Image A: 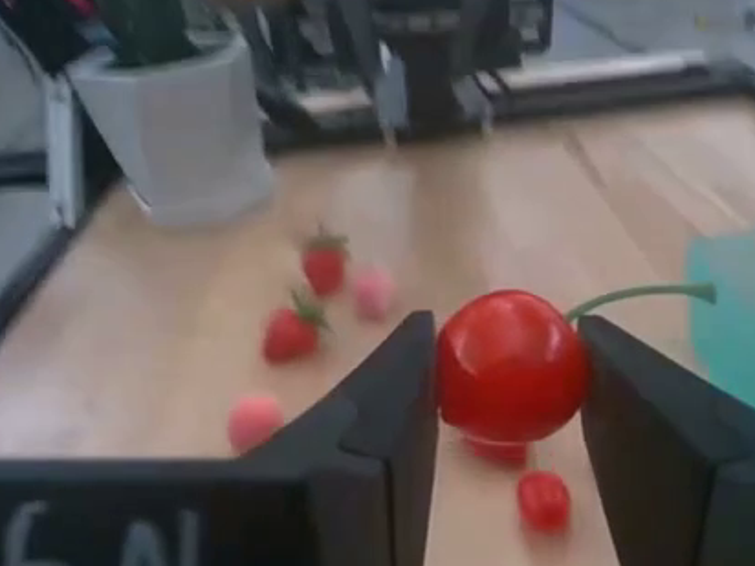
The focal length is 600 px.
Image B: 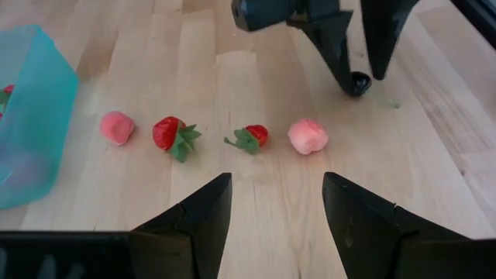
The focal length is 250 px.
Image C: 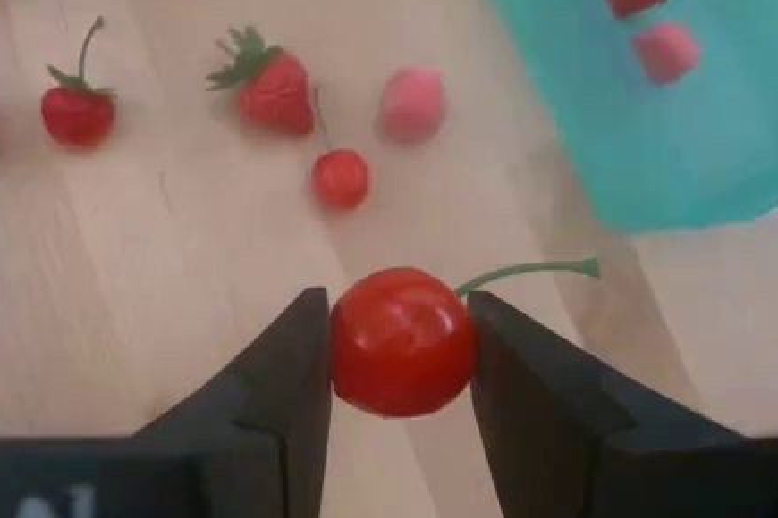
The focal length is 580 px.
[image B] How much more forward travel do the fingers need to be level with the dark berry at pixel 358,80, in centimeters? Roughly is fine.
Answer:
The forward offset of the dark berry at pixel 358,80 from the gripper's fingertips along the tool axis is 14 cm.
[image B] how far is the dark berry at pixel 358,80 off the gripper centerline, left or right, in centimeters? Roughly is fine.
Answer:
Measured sideways from the fingers, the position of the dark berry at pixel 358,80 is 9 cm right.
